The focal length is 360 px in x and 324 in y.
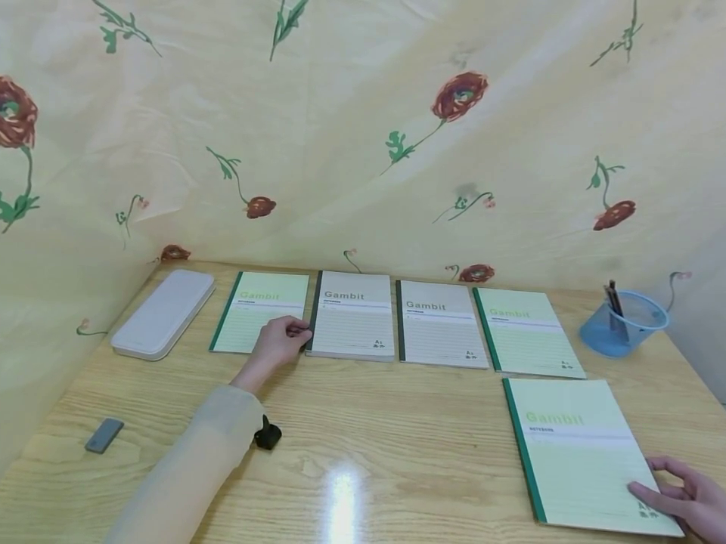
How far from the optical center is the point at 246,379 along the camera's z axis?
17.80 inches

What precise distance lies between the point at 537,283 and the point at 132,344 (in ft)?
2.53

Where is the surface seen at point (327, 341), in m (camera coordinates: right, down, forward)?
(-0.061, 0.129, 0.598)

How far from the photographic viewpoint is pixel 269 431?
1.530 ft

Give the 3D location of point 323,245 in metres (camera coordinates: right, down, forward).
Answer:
(-0.078, -0.059, 0.704)

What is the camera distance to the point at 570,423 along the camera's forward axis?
1.734 ft

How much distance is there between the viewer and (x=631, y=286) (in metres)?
0.75

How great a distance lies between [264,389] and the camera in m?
0.54

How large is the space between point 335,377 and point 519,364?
304 millimetres

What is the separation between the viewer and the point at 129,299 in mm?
637

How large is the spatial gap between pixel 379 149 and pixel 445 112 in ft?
0.35

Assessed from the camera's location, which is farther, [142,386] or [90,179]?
[142,386]

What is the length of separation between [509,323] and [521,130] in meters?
0.36

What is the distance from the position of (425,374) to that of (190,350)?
0.39m

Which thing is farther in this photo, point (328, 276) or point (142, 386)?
point (328, 276)

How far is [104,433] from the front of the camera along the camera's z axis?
45.6cm

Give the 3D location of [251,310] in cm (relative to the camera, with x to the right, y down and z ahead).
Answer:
(-20.8, 8.0, 65.3)

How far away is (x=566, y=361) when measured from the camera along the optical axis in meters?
0.62

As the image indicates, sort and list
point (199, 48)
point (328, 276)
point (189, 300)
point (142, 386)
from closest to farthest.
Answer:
point (199, 48), point (142, 386), point (189, 300), point (328, 276)

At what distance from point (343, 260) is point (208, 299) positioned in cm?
27.5

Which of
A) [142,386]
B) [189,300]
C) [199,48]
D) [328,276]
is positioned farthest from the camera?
[328,276]

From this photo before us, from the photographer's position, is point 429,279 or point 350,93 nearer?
point 350,93

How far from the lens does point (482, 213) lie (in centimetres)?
63.7
